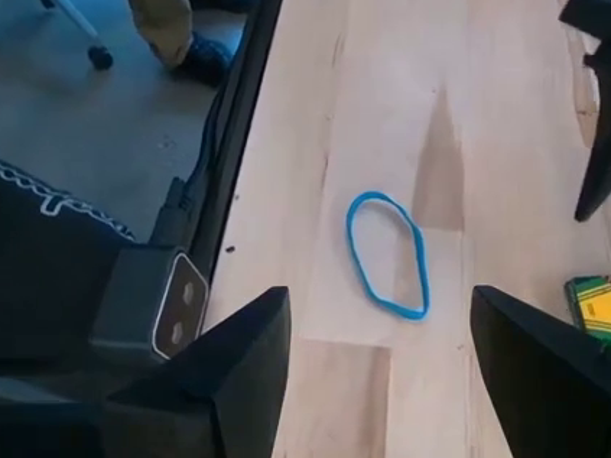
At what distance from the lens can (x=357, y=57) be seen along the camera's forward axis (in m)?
0.326

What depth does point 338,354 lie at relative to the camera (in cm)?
23.1

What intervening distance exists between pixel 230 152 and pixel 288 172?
0.038m

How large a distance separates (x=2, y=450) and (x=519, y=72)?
35.1 centimetres

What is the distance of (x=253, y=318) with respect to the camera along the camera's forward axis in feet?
0.282

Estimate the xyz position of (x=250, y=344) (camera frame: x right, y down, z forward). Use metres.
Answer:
(-0.008, 0.018, 0.075)

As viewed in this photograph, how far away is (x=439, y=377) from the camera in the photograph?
0.223 metres

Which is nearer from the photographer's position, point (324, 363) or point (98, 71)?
point (324, 363)

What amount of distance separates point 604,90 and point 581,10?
1.44 inches

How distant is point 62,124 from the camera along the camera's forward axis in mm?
1366

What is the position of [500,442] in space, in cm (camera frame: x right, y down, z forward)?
(9.0, 9.9, 20.9)

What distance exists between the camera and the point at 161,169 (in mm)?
1281

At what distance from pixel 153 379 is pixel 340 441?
170mm

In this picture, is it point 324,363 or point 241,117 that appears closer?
point 324,363

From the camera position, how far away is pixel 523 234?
257 millimetres

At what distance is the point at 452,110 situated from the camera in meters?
0.301

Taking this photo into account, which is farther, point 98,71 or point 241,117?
point 98,71
